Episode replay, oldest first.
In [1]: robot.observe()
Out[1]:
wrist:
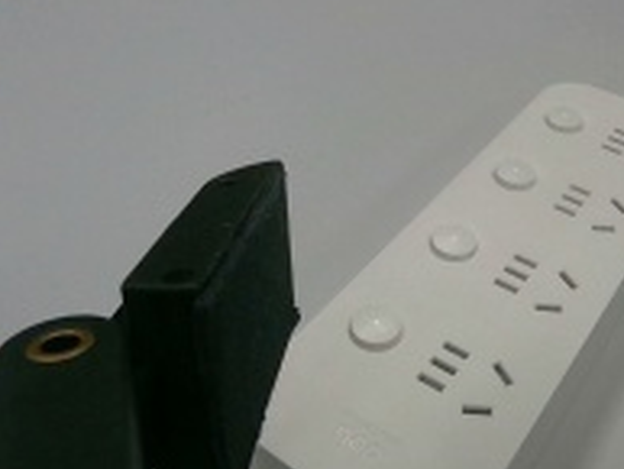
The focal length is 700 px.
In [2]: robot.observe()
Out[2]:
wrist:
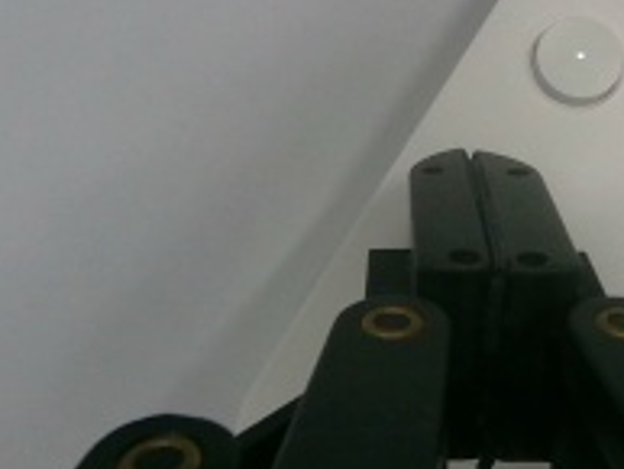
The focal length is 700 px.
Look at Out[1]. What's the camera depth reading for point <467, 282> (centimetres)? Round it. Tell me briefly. 21 centimetres, roughly.
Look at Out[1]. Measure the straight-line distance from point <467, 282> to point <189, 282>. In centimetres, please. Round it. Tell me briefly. Somewhere around 14 centimetres.
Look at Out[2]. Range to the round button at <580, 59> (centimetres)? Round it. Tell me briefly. 11 centimetres.
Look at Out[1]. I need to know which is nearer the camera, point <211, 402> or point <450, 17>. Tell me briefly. Point <211, 402>, I think.
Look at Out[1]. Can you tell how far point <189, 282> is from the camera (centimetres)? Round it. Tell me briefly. 8 centimetres from the camera.
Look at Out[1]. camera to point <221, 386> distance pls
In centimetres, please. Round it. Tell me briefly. 8 centimetres or so.
